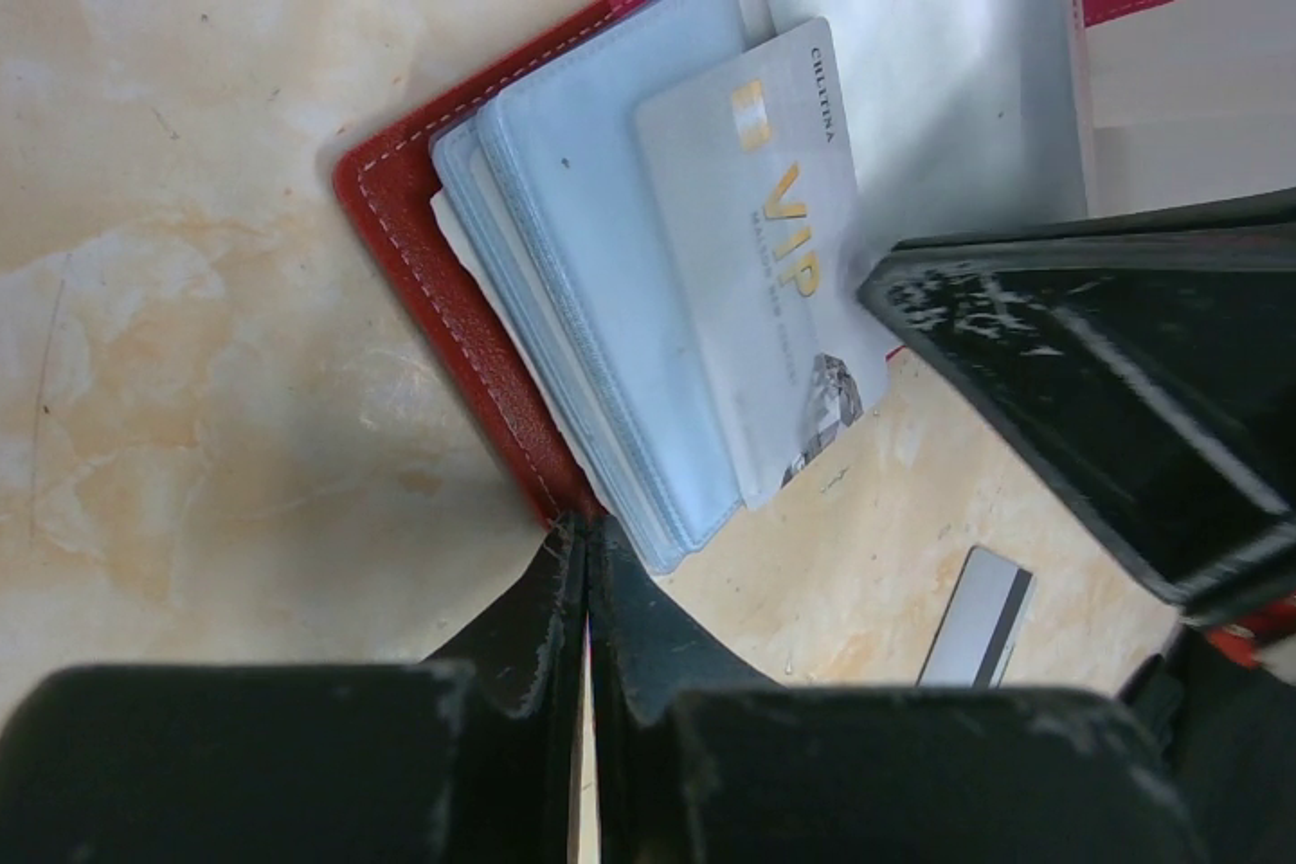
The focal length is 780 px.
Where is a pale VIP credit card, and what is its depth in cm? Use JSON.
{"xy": [740, 134], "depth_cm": 14.2}
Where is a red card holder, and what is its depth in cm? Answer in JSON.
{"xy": [386, 180], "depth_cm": 11.8}
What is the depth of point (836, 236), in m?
0.164
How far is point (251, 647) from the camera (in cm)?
12.5
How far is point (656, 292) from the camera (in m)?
0.138
